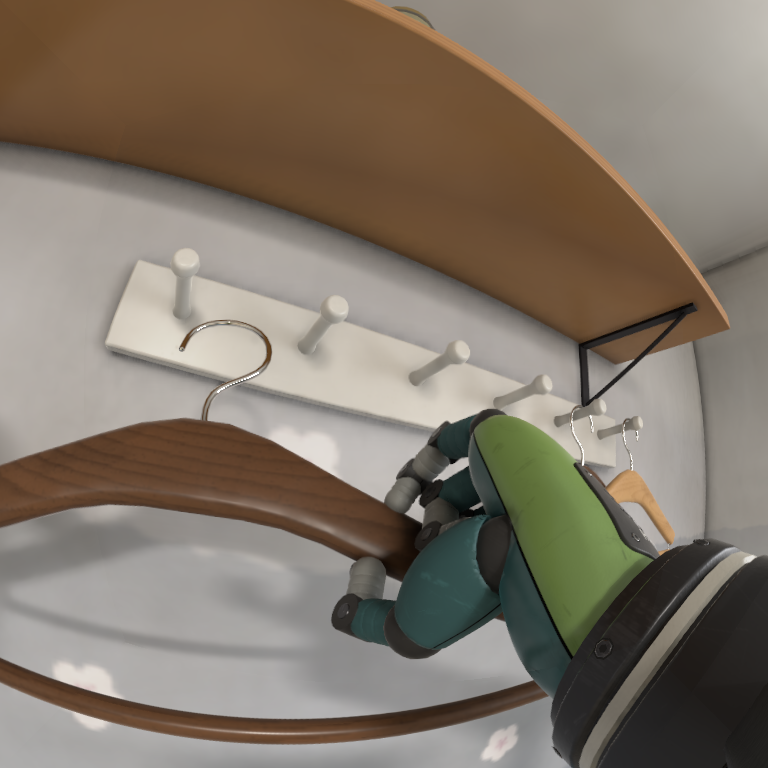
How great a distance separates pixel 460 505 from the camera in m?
0.162

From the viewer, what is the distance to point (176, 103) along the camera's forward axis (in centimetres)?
24.9

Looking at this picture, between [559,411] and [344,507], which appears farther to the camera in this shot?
[559,411]

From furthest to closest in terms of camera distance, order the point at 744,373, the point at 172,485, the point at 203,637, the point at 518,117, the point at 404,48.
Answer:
the point at 744,373
the point at 203,637
the point at 518,117
the point at 404,48
the point at 172,485

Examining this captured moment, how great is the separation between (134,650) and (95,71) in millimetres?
531

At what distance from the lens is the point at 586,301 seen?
492 millimetres

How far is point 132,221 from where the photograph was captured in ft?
1.037

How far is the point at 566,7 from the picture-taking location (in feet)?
1.351

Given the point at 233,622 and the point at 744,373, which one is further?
the point at 744,373

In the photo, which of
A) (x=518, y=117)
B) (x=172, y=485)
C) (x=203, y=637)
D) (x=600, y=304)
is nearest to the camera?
(x=172, y=485)

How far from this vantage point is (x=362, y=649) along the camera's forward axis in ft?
1.098

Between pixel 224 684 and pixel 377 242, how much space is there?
1.689ft

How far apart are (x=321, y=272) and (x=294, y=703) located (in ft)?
1.529

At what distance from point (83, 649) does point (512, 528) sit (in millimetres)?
387

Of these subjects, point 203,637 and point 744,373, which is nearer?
point 203,637

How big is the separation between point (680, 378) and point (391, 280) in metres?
0.981

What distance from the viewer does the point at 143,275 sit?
11.77 inches

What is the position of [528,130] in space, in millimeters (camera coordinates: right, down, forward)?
(123, -215, 259)

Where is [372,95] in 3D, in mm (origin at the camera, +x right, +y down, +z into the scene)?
(-9, -235, 250)

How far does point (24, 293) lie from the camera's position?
24.8cm

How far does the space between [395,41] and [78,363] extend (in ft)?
1.229

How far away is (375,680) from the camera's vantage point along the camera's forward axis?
0.331 metres

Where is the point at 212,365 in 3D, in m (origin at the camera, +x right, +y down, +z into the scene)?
(-0.153, -0.016, 0.317)
